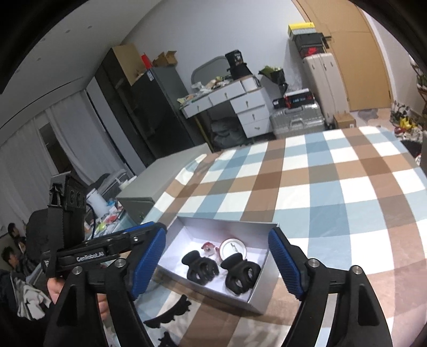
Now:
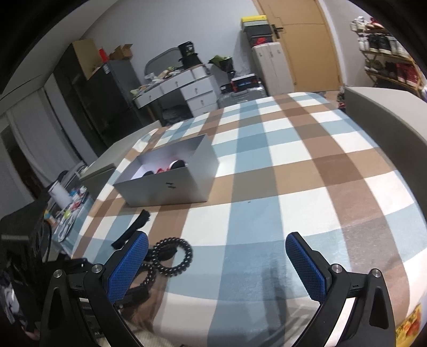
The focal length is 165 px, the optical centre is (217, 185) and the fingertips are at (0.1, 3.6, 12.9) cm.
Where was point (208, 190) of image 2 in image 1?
[267, 299]
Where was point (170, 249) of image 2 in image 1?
out of view
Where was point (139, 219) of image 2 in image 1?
[178, 304]
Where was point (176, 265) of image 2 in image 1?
out of view
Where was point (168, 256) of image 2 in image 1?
out of view
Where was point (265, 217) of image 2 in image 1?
out of view
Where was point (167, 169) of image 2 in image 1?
[216, 248]
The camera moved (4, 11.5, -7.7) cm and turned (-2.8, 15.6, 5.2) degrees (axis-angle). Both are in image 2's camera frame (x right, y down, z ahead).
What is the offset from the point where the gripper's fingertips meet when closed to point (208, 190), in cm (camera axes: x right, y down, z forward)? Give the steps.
Same point in image 1: (267, 299)
Lens distortion: too large to triangulate
Depth by eye ≈ 24.5 cm
Right of the camera ≈ -1.3 cm
Down from the camera ≈ 0.9 cm
From the fingertips = (right, down, depth) - fingertips = (-1.3, 0.9, 24.5) - (0.1, 3.6, 12.9) = (-1.4, -2.7, 11.6) cm
Between the fingers? no
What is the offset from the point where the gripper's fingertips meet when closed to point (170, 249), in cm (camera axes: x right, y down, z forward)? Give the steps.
Same point in image 1: out of view, so can't triangulate
Depth by eye ≈ 18.1 cm
Right of the camera ≈ -5.7 cm
Down from the camera ≈ 7.7 cm
From the fingertips = (right, down, depth) - fingertips = (-5.7, 7.7, 18.1) - (0.1, 3.6, 12.9) = (-5.8, 4.1, 5.2) cm
Between the fingers? no
